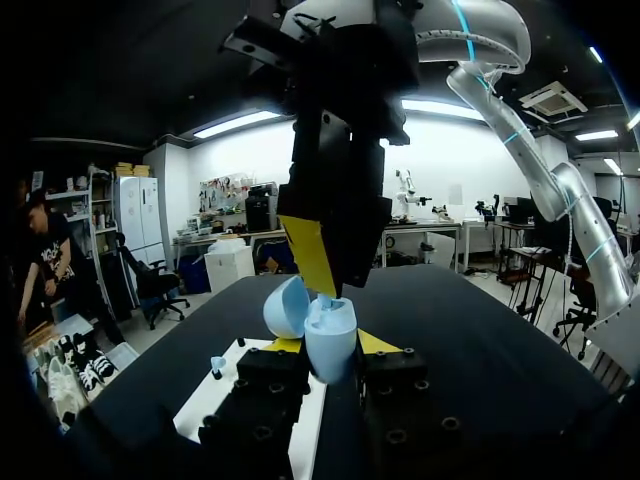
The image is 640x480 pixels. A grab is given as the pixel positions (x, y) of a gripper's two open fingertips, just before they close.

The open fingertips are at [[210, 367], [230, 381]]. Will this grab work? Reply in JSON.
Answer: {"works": true}

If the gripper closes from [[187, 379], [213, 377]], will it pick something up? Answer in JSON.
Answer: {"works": false, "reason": "finger_hits_object"}

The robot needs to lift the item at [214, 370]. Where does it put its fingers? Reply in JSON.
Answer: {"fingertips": [[207, 375], [235, 371]]}

